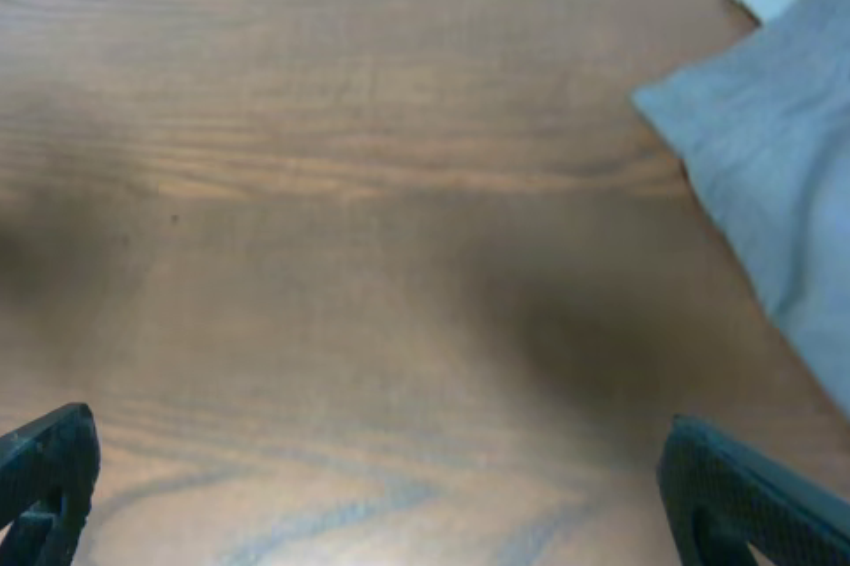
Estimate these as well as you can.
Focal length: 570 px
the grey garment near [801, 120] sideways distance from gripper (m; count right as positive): +0.257
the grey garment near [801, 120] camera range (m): 0.348
